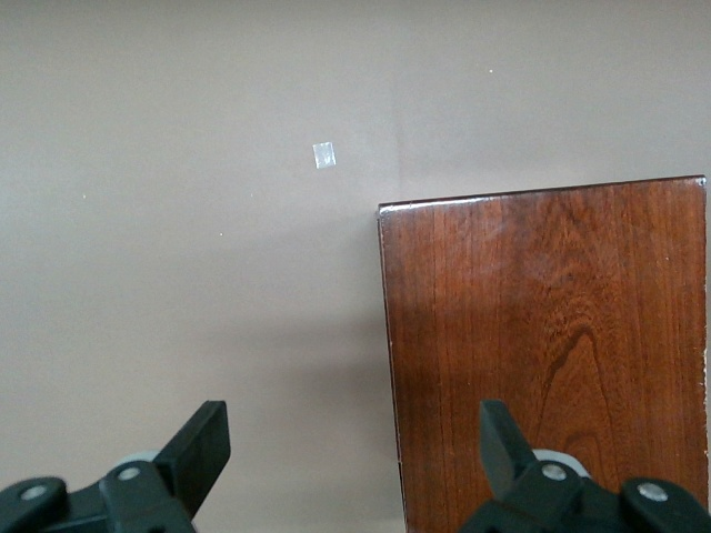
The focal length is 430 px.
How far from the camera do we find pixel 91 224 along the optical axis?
56.2cm

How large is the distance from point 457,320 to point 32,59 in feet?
2.007

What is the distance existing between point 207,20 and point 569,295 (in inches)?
20.56

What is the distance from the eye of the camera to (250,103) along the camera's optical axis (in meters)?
0.540

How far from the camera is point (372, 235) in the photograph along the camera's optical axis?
55.3 cm

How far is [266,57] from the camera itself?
53.3 centimetres

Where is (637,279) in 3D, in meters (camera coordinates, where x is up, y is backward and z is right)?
(-0.006, -0.341, 0.222)

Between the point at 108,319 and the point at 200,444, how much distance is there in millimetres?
529

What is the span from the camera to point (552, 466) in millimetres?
109

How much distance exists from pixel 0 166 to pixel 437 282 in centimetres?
58.9

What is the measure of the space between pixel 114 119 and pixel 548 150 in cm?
55.1

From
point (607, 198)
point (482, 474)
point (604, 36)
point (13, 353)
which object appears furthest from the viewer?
point (13, 353)

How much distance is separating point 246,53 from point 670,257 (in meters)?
0.506

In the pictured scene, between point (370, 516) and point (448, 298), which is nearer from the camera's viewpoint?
point (448, 298)

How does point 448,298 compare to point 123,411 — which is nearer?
point 448,298

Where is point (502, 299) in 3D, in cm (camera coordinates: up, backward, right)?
(-2.2, -34.5, 11.5)

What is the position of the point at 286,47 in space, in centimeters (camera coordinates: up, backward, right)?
(27.9, -53.1, -9.1)

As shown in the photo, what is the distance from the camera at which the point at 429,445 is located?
1.177 feet

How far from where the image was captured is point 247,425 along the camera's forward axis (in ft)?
1.920

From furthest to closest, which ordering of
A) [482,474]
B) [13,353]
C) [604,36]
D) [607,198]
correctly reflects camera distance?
[13,353] → [604,36] → [482,474] → [607,198]

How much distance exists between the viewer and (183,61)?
21.12 inches

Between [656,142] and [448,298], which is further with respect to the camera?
[656,142]

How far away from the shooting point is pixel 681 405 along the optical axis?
1.154 feet
